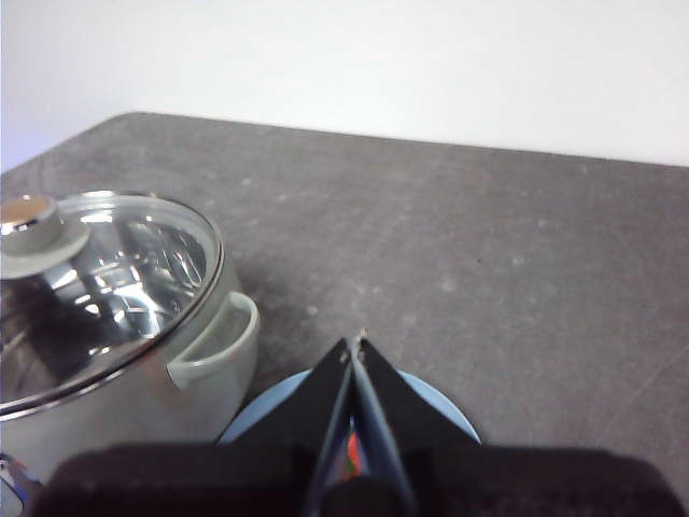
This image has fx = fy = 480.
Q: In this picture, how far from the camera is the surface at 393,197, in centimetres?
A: 66.1 cm
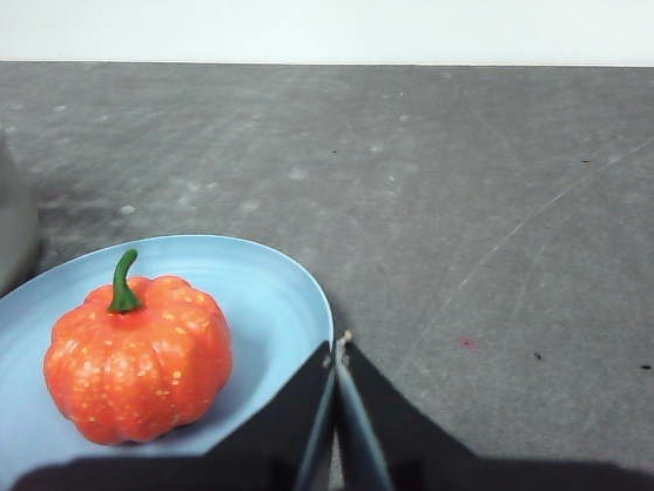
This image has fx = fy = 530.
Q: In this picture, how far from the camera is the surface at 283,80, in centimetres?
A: 70.7 cm
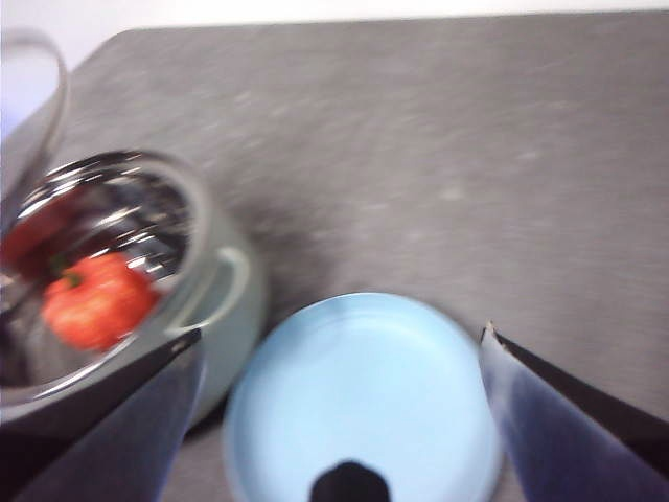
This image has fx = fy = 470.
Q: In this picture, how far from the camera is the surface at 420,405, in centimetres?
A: 35.5 cm
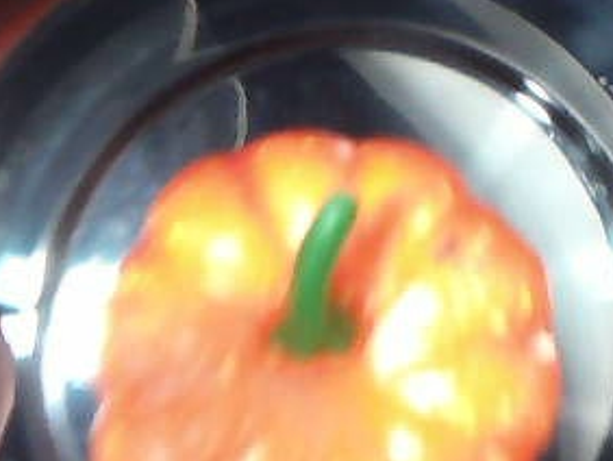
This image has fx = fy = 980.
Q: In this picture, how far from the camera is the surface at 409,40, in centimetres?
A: 20.8 cm
